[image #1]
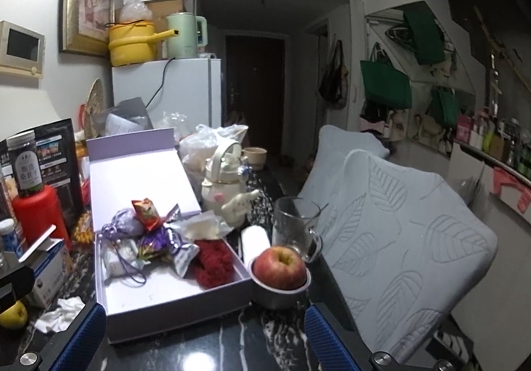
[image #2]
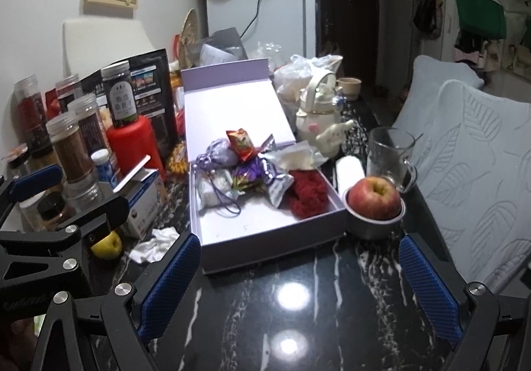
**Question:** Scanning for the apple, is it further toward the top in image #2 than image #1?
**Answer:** Yes.

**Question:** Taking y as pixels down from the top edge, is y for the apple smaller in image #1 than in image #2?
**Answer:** No.

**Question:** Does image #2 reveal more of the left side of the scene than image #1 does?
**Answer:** Yes.

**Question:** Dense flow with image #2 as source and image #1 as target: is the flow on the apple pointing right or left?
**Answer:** Left.

